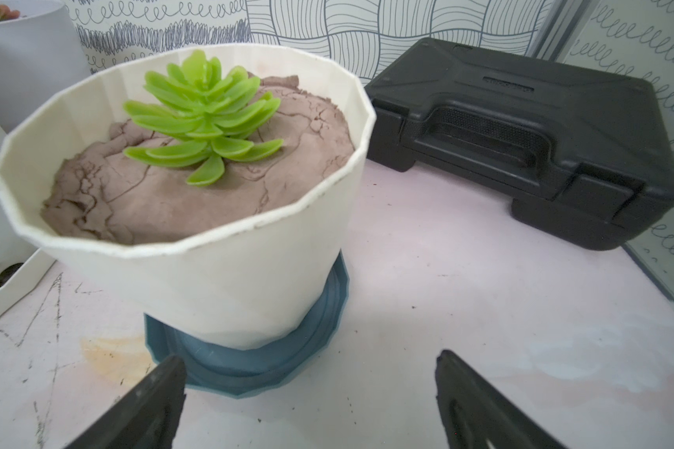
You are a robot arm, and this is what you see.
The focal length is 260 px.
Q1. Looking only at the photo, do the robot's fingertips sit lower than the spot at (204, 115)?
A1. Yes.

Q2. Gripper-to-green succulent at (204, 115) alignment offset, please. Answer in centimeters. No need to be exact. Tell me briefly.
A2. 4cm to the left and 7cm up, roughly.

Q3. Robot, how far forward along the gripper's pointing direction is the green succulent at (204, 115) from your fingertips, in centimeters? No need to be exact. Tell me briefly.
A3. About 5cm along the axis.

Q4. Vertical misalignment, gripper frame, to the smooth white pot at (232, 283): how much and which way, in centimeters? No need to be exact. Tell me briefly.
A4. Just 3cm up.

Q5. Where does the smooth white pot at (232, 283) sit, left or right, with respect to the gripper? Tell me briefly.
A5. Easy: left.

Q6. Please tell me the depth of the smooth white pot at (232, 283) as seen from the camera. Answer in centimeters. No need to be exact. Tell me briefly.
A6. Around 8cm.

